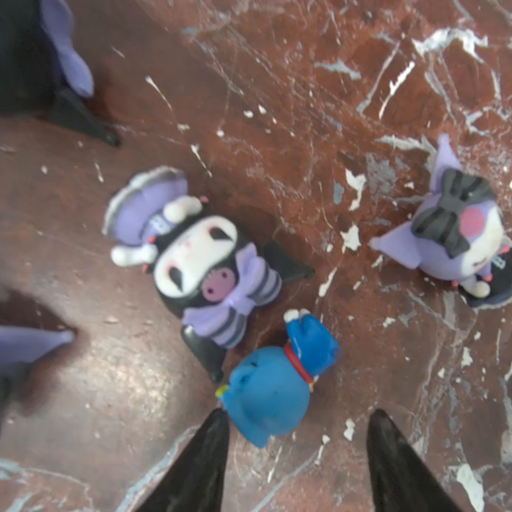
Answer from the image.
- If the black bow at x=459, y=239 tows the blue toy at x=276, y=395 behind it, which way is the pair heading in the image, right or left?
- right
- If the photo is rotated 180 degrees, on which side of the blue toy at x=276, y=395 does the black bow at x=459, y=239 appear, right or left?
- left
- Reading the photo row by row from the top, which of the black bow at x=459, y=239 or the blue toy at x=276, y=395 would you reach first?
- the black bow
